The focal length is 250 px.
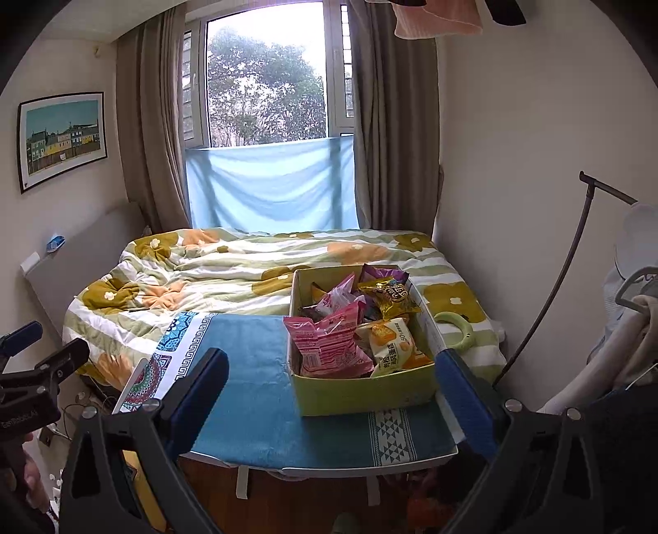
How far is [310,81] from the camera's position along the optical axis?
1255 mm

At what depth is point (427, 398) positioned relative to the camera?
1.271 feet

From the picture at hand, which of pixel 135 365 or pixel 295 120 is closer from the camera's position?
pixel 135 365

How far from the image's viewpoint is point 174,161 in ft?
4.180

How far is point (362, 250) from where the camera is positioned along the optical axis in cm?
120.5

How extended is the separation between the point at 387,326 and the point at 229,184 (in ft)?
5.253

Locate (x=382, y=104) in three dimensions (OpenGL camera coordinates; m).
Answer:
(0.298, 1.009, -1.167)

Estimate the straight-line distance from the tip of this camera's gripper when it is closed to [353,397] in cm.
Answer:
26.1

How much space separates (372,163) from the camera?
1.374 m

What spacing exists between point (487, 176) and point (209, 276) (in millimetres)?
1386

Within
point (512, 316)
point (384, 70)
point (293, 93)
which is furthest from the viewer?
point (293, 93)

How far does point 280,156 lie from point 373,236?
80.6cm

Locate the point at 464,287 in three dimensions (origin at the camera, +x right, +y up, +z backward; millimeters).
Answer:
(567, -27, -957)

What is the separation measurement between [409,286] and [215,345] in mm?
463

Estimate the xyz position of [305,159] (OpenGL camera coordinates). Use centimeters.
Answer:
(-16.2, 79.5, -152.4)

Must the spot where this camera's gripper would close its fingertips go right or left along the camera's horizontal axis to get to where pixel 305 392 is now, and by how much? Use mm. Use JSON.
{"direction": "left", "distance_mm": 37}

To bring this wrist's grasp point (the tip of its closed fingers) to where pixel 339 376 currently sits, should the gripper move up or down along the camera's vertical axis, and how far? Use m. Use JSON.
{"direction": "down", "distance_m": 0.102}

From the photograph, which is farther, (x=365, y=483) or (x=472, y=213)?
(x=472, y=213)

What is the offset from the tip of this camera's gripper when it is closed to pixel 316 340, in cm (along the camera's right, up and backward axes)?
(-2.0, -4.5, -21.2)

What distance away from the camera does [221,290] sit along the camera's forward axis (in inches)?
41.09

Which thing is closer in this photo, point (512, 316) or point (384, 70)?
point (512, 316)

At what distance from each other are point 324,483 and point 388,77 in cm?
204.2

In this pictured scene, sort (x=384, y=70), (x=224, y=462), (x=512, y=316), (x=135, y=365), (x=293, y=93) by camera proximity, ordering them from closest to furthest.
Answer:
(x=224, y=462)
(x=135, y=365)
(x=512, y=316)
(x=384, y=70)
(x=293, y=93)

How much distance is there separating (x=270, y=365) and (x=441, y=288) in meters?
0.758

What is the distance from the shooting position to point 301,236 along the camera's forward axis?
1.449 meters

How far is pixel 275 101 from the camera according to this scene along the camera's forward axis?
1.316m

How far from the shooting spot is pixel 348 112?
1.373 m
